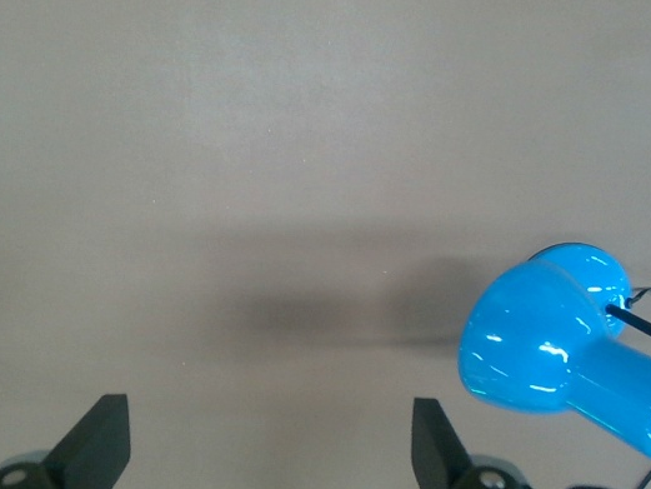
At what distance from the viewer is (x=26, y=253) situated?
52.6cm

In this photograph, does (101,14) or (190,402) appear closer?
(101,14)

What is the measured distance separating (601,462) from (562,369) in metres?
0.409

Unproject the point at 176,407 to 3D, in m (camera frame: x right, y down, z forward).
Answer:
(-0.177, 0.193, 0.572)

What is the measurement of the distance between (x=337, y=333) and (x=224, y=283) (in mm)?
143

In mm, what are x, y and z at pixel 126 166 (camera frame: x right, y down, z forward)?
(-215, -84, 513)

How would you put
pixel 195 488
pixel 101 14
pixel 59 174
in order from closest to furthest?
1. pixel 101 14
2. pixel 59 174
3. pixel 195 488

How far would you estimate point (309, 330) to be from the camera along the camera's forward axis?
561 millimetres

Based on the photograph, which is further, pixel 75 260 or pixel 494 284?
pixel 75 260

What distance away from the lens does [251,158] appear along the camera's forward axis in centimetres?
51.8

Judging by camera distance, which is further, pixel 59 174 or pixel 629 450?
pixel 629 450

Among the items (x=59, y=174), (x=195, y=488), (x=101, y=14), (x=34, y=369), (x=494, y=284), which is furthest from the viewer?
(x=195, y=488)

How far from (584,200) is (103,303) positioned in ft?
1.820

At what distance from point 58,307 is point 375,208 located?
0.377 m

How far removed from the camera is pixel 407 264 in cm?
55.1

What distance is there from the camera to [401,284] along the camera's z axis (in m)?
0.556

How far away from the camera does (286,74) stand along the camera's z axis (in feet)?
1.647

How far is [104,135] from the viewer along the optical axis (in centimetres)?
50.5

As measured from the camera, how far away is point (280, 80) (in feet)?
1.649

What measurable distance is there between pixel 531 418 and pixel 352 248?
12.10 inches

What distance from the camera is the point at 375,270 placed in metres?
0.551

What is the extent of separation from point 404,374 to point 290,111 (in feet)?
1.080

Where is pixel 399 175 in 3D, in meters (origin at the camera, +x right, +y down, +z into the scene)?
(0.080, -0.075, 0.530)
